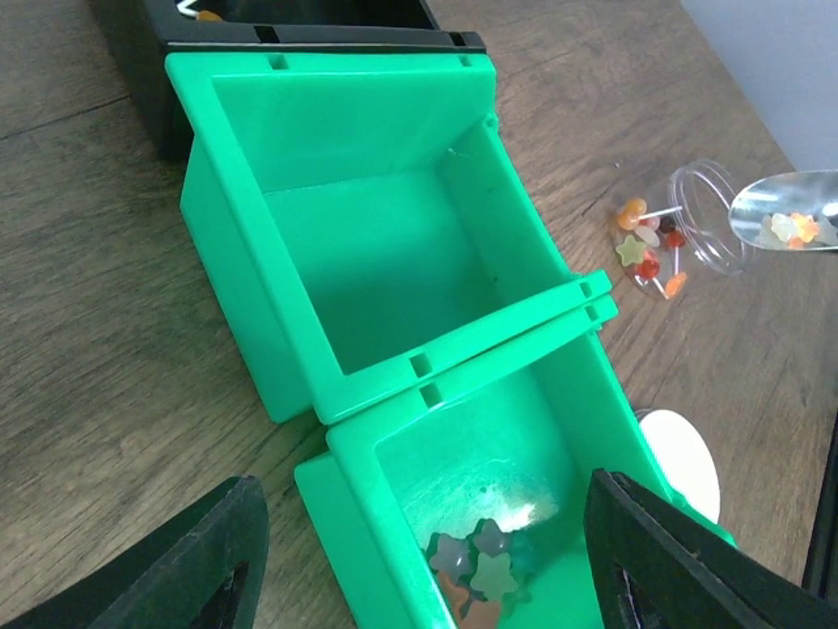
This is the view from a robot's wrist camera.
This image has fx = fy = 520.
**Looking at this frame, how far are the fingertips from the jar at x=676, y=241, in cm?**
38.2 cm from the fingertips.

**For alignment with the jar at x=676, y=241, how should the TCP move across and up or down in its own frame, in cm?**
You'd move 19.9 cm right and 4.3 cm down.

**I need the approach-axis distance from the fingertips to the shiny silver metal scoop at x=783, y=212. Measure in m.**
Looks like 0.272 m.

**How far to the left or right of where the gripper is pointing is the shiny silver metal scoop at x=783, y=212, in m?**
0.244 m right or so.

